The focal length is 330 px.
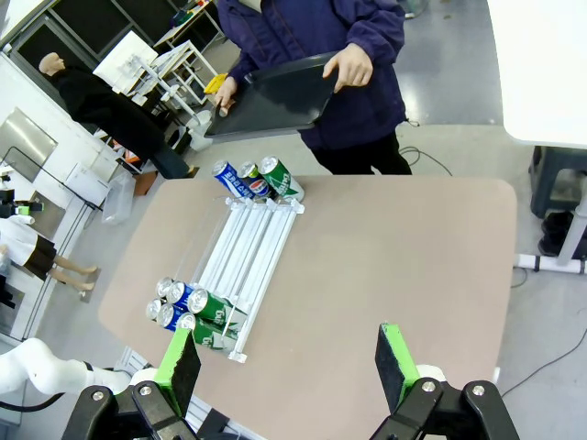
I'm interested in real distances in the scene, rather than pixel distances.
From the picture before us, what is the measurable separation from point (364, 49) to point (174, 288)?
649mm

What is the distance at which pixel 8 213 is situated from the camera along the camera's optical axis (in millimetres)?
695

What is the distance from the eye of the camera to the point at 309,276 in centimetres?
68.9

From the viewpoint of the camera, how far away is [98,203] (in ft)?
12.349

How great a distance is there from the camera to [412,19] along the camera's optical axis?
2623mm

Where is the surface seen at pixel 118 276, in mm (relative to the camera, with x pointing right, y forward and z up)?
(-634, 1086, -171)

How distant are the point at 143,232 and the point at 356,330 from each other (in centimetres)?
87.8

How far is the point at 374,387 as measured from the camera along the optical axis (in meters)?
0.509

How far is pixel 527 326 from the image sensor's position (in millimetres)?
1110

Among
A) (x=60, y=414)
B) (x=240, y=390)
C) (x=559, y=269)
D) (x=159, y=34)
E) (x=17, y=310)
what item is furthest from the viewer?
(x=159, y=34)

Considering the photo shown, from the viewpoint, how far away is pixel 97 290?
2.930 meters

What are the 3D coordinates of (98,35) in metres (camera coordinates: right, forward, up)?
(-2.727, 3.525, 2.697)

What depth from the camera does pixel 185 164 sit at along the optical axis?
286.2 centimetres

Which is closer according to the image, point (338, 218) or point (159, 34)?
point (338, 218)

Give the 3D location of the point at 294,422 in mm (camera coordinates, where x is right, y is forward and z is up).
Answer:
(1, 540, -352)

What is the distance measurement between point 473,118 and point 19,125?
15.203 ft

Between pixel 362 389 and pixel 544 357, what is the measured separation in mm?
1044

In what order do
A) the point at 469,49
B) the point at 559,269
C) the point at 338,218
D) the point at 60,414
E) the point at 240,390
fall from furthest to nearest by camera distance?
1. the point at 60,414
2. the point at 469,49
3. the point at 559,269
4. the point at 338,218
5. the point at 240,390

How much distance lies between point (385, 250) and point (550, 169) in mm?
982

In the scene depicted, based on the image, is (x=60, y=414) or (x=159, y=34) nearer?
(x=60, y=414)

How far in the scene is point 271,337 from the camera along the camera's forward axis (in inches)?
25.86

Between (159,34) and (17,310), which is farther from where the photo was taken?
(159,34)

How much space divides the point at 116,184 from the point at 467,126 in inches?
141.10
